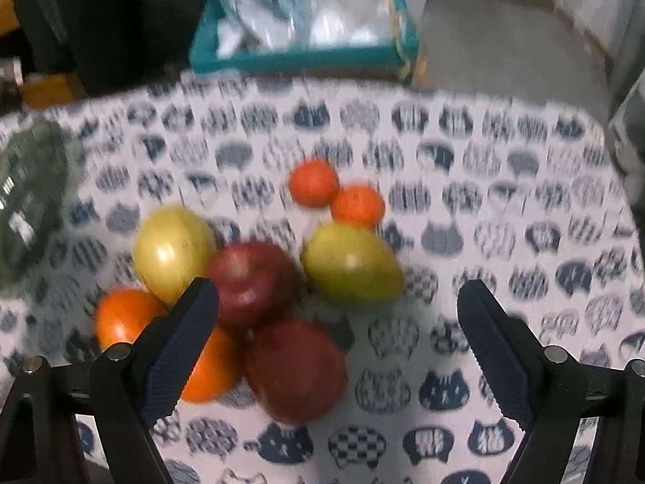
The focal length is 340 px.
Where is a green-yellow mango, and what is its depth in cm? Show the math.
Location: (353, 262)
Opposite edges: (300, 254), (404, 275)
Span in pixels = √((404 - 300)² + (275 - 254)²) = 106 px
Actual span ≈ 7.7 cm
Depth = focal length · actual span / span in pixels = 340 · 7.7 / 106 = 24.7 cm
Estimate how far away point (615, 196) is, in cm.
28.3
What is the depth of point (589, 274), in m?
0.255
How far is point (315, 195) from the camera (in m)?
0.287
